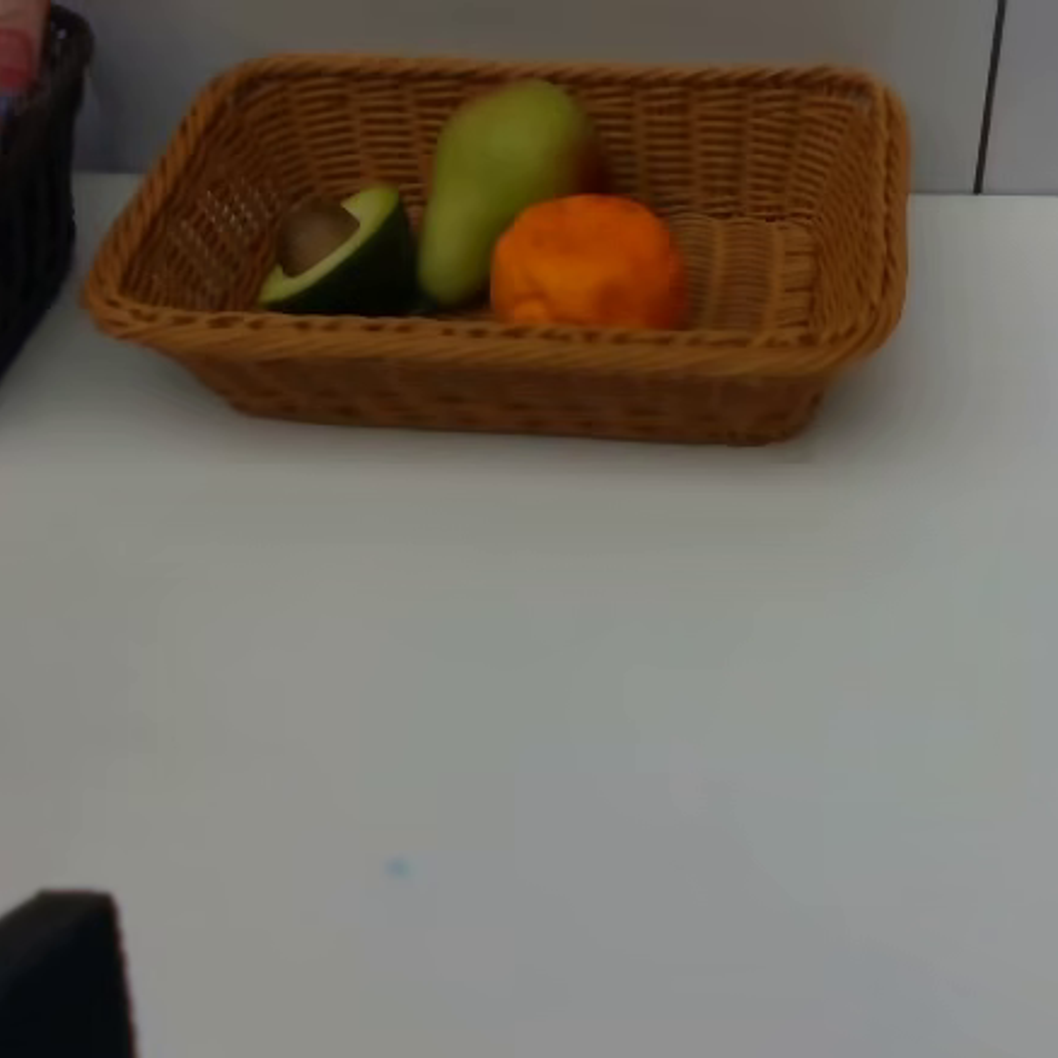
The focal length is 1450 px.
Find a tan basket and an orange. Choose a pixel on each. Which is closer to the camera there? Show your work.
Tan basket: at (774, 167), depth ≈ 63.0 cm
Orange: at (590, 259), depth ≈ 53.2 cm
Compare the depths: 53.2 < 63.0
Closer to the camera: orange
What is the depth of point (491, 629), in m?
0.501
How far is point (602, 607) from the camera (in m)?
0.507
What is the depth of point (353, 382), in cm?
53.8
